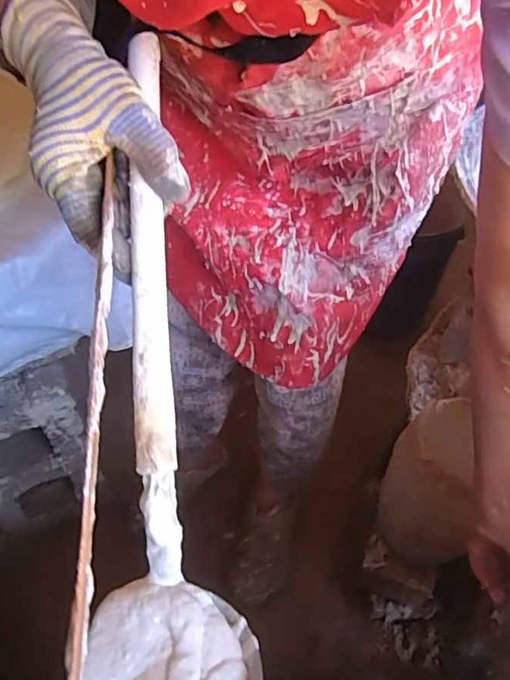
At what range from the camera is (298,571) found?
99.4 cm

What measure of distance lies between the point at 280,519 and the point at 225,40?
2.702 feet

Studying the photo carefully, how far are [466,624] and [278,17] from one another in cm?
86.3

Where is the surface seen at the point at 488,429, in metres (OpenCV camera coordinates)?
(0.170, 0.066, 0.392)

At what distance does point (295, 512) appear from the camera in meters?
1.046

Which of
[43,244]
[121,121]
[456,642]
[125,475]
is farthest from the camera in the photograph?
[125,475]

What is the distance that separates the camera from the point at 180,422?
952 mm

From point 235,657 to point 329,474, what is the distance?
0.820 m

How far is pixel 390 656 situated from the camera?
87.8 cm

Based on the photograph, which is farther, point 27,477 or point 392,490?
point 27,477

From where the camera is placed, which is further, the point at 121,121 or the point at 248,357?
the point at 248,357

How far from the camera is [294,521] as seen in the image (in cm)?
103.7

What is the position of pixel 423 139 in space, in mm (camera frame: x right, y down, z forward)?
(150, -177, 496)

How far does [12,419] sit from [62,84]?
0.565 metres

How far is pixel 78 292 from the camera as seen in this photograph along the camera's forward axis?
2.251ft

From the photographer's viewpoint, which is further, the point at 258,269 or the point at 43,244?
the point at 43,244

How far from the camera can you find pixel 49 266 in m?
0.658

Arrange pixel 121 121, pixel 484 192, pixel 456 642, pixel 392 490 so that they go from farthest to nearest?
pixel 456 642, pixel 392 490, pixel 121 121, pixel 484 192

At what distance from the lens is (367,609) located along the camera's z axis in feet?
3.022

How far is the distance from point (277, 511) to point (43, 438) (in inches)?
17.09

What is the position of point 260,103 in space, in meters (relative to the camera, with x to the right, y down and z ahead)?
(0.004, -0.185, 0.441)

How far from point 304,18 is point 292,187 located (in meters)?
0.288

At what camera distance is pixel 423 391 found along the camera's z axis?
2.709 feet
